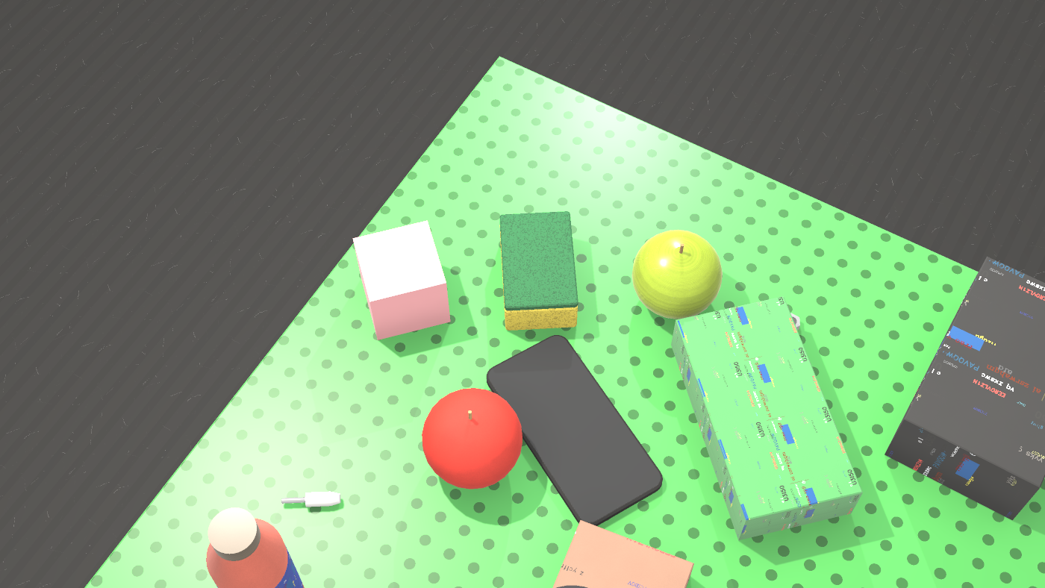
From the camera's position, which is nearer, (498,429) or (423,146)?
(498,429)

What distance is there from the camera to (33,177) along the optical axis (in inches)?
77.00

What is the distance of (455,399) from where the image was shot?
946 millimetres

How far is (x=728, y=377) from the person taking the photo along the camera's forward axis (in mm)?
978

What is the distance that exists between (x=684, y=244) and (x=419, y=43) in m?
1.168

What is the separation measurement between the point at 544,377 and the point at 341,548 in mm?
199

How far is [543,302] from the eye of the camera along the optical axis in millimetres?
1016

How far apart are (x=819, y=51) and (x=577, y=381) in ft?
4.019

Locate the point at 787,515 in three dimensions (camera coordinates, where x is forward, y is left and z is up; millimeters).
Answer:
(933, -187, -156)

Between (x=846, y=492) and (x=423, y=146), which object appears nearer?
(x=846, y=492)

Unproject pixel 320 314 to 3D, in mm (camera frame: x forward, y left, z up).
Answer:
(1055, 161, -16)

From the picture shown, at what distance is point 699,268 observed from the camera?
1.004 meters

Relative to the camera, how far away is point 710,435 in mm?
973

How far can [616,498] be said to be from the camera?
3.165ft

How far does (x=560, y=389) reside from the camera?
1010 millimetres

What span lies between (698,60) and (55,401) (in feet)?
3.522

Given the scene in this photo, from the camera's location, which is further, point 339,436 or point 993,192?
point 993,192
